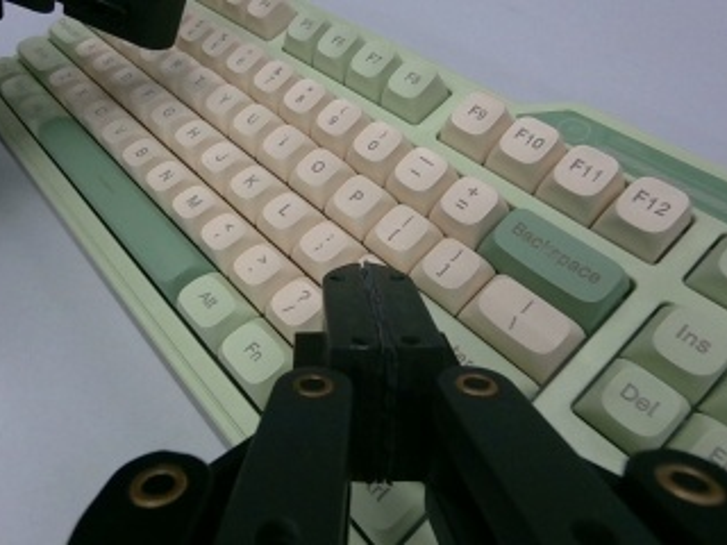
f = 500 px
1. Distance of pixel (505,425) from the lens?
About 6.0 centimeters
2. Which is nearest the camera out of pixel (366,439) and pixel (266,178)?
Pixel (366,439)
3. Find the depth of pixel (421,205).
About 15.5 centimeters
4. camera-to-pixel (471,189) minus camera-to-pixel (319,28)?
About -4.6 centimeters
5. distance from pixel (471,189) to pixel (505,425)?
About 10.0 centimeters
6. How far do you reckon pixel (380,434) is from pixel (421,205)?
About 9.3 centimeters
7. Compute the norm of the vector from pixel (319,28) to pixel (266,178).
About 7.2 centimeters
